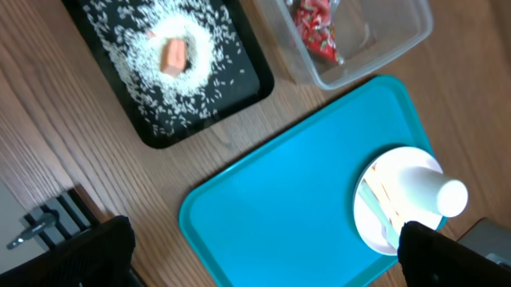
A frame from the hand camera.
How deep is the teal tray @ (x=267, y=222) relative to the fingertips, in the gripper's pointing direction? I need it in m.
=> 0.25 m from the fingertips.
